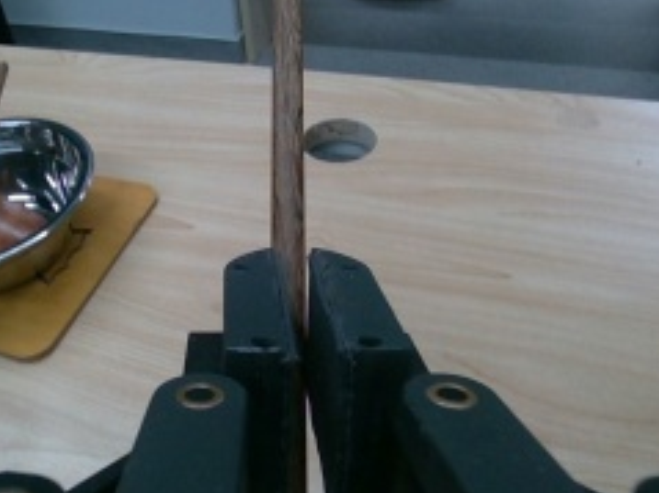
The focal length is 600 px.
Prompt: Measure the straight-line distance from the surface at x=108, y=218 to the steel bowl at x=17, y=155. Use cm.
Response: 6.9

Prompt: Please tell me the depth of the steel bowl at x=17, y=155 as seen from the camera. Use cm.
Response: 34.5

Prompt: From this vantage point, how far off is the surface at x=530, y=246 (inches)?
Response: 13.3

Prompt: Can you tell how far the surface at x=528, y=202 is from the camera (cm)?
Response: 36.3

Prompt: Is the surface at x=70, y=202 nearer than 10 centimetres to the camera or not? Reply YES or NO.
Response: NO

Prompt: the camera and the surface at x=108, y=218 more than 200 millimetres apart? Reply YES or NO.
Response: YES

